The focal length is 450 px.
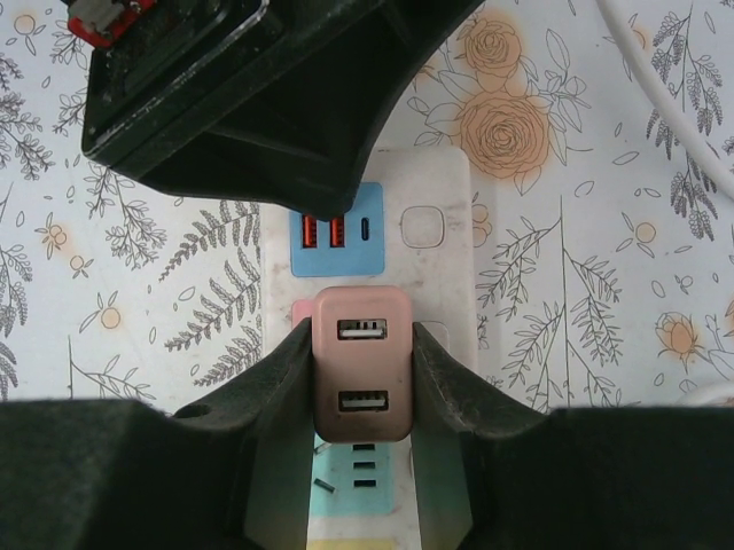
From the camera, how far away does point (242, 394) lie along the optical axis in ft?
0.28

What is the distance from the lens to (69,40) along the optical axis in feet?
0.65

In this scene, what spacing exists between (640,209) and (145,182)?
0.20 meters

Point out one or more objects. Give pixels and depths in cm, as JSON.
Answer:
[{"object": "plug", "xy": [364, 364], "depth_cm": 11.6}, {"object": "blue USB panel", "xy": [336, 230], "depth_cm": 16.2}, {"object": "strip", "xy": [436, 230], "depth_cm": 16.3}]

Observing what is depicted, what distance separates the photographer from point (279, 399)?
8.6cm

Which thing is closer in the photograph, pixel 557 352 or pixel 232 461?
pixel 232 461

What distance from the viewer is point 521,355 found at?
19.5 cm

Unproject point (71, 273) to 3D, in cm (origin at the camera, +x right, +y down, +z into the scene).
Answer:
(-12.7, 0.0, 19.0)

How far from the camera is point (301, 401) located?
0.363 feet

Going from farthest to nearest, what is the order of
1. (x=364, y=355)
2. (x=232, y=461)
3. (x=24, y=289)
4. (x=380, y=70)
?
1. (x=24, y=289)
2. (x=364, y=355)
3. (x=380, y=70)
4. (x=232, y=461)

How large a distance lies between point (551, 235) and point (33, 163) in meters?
0.23

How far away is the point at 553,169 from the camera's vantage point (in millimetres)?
203

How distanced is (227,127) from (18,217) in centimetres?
15.7

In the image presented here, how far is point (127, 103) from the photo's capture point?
81 mm

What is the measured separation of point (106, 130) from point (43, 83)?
15.8cm

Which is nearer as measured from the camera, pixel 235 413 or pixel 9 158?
pixel 235 413

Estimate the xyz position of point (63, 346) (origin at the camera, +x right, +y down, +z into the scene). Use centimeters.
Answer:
(-12.9, 3.1, 18.8)

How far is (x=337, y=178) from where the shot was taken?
13.4 centimetres
